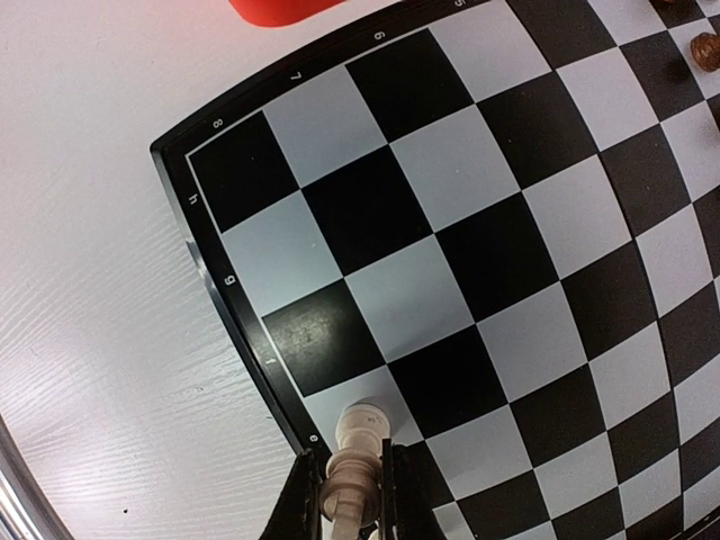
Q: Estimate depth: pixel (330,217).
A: 12.2 cm
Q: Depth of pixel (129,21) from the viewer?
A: 14.2 cm
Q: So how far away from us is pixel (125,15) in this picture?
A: 14.2 cm
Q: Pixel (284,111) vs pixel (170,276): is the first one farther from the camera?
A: No
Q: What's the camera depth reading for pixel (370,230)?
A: 12.0 cm
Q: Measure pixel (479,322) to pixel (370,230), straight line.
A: 4.6 cm
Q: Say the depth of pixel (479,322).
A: 11.8 cm
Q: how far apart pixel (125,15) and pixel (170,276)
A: 13.7 cm
